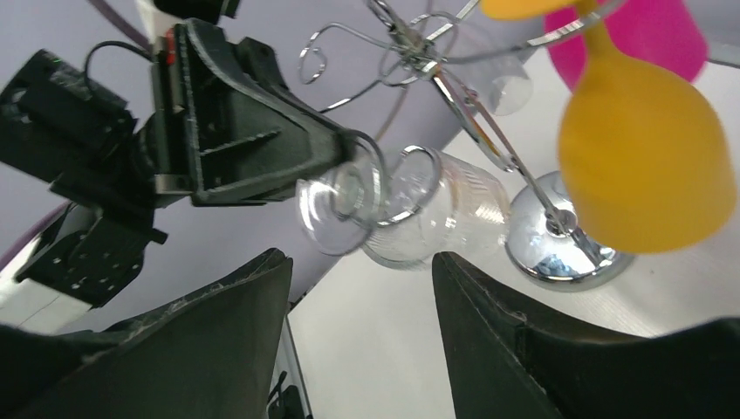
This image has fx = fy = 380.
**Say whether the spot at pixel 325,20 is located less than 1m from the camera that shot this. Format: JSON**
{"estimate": true}

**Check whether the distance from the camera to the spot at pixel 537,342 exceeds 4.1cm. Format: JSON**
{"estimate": true}

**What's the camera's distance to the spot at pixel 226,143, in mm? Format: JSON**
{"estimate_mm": 195}

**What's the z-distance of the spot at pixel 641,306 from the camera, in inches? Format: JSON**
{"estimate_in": 14.3}

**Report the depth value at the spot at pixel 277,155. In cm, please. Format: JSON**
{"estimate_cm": 18.1}

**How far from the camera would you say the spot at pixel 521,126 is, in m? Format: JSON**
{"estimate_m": 0.561}

